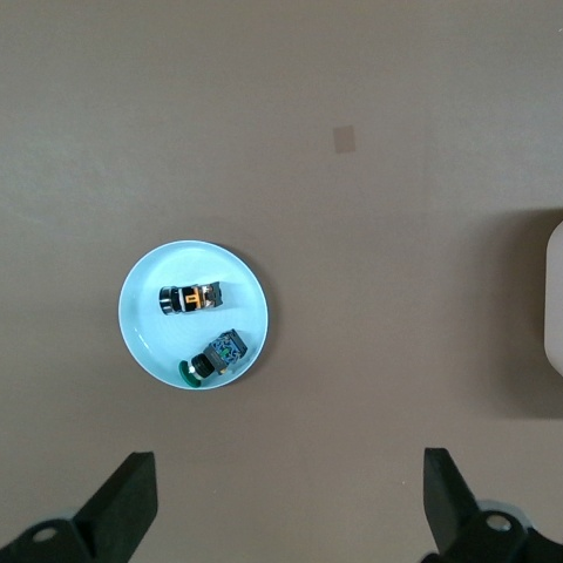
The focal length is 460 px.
Nudging the light blue plate located at 137,340 so it sits nearer the image's vertical centre line means moving it which way, left or right?
Answer: right
Suppose the arm on whichever side of the frame is closer handles the orange switch located at 192,299. Is that the right-side arm?
Answer: no
With the camera held level facing south, which way from centre lies the light blue plate located at 137,340, west or east?
Answer: east
